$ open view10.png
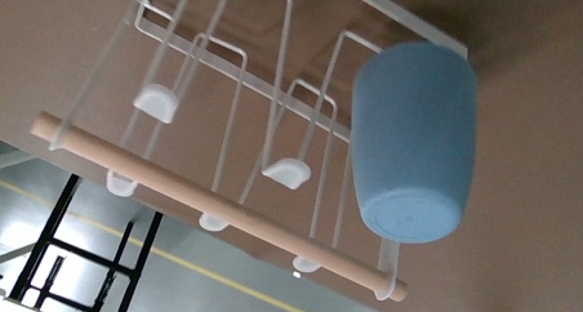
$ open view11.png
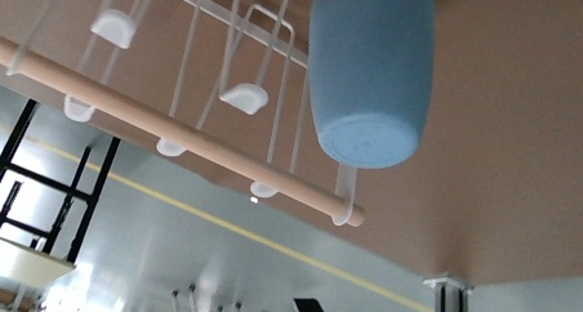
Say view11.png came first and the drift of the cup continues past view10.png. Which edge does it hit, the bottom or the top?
the bottom
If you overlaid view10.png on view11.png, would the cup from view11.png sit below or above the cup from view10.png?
above
